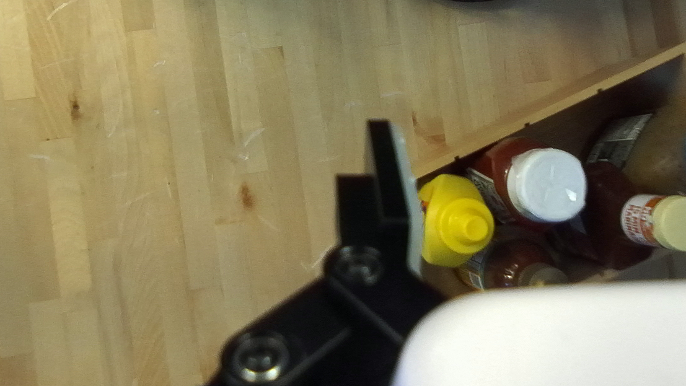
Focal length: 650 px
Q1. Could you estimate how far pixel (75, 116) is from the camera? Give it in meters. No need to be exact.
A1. approximately 0.57 m

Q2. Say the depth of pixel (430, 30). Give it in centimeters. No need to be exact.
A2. approximately 61 cm

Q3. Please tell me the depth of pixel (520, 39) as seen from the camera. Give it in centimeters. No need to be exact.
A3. approximately 62 cm

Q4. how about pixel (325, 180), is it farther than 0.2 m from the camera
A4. yes

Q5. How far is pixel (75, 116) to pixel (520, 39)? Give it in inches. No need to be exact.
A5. approximately 17 in

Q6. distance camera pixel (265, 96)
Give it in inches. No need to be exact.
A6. approximately 23 in

